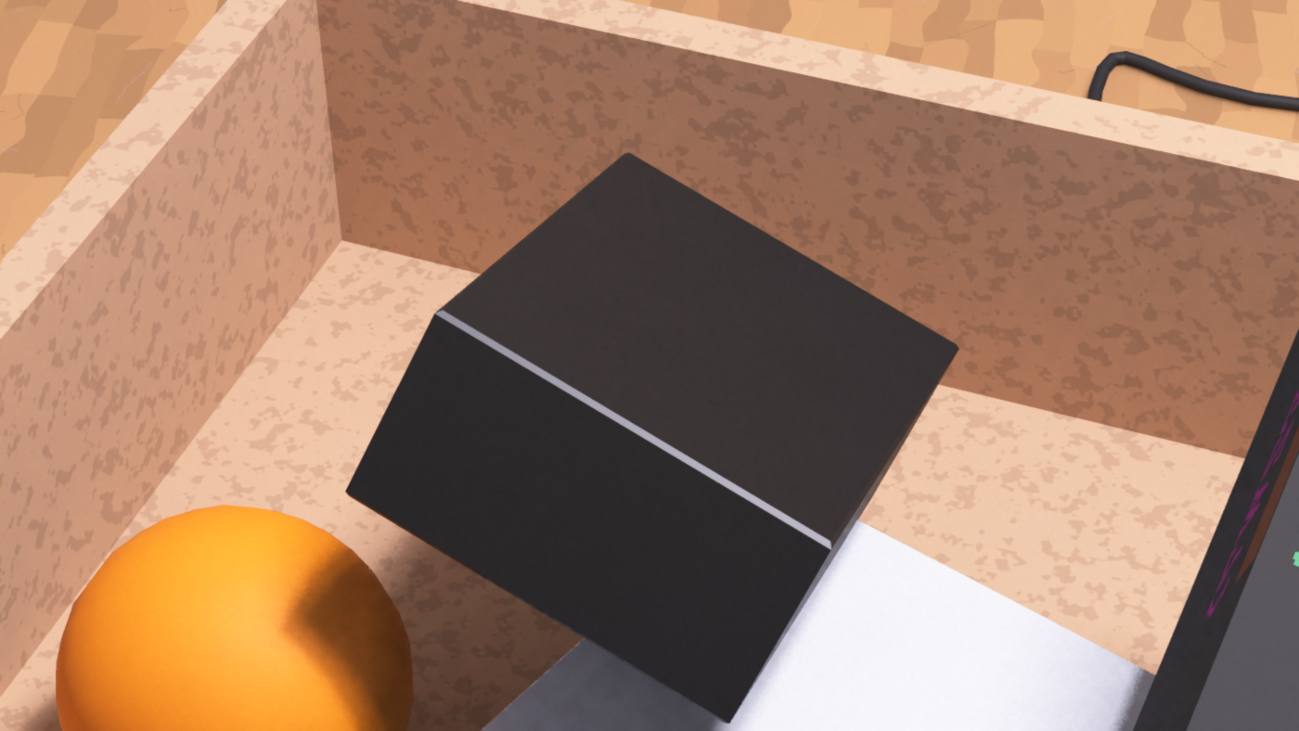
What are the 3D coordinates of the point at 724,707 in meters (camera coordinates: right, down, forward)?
(0.012, 0.054, 0.498)

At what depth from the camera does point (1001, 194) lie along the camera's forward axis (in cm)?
62.4

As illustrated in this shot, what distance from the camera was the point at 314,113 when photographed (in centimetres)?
67.3

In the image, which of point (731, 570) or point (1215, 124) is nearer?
point (731, 570)

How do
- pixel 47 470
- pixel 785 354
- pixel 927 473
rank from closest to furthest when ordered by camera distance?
1. pixel 785 354
2. pixel 47 470
3. pixel 927 473

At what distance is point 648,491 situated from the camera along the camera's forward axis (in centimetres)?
49.0

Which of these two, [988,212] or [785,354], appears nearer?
[785,354]

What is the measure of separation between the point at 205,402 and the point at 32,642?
0.235 feet

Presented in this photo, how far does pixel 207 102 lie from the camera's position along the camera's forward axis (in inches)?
24.56

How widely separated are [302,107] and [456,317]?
18.6 centimetres

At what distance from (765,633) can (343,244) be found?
0.237m

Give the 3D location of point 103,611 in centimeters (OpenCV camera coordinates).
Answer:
(-9.3, 4.2, 53.9)

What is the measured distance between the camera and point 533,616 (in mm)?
613

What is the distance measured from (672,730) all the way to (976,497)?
12.2 centimetres

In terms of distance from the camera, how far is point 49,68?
76.0 centimetres

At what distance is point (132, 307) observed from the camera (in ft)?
2.014

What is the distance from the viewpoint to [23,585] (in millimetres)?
598
